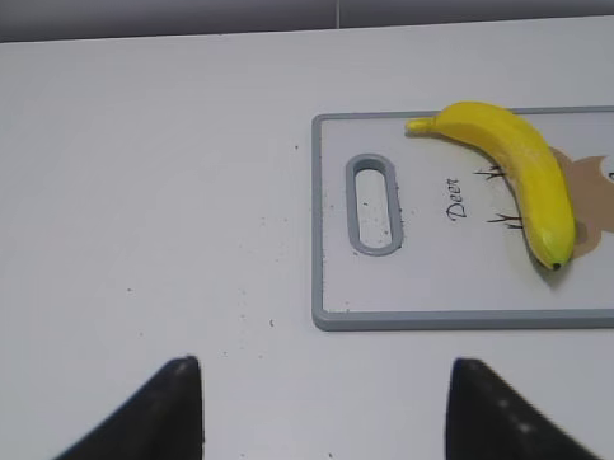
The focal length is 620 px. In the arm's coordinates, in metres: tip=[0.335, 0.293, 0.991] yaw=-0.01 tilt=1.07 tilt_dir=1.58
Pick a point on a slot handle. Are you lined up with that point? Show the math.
Slot handle: at (369, 201)
Going straight down, the gripper lands: below the picture
Gap right in the picture ≈ 0.032 m
Gap up in the picture ≈ 0.288 m
Picture right, in the arm's axes = (cos(yaw), sin(yaw)) = (cos(-0.01), sin(-0.01)) = (1.000, -0.010)
Picture up, in the arm's axes = (-sin(yaw), cos(yaw)) = (0.010, 1.000)
Move = gap right × picture right + gap up × picture up = 0.032 × (1.000, -0.010) + 0.288 × (0.010, 1.000) = (0.035, 0.288) m
Target = tip + move = (0.335, 0.293) + (0.035, 0.288) = (0.370, 0.581) m
Length of the move = √(0.035² + 0.288²) = 0.290 m
Lined up (within 0.02 m)? 0.290 ≥ 0.02, so no
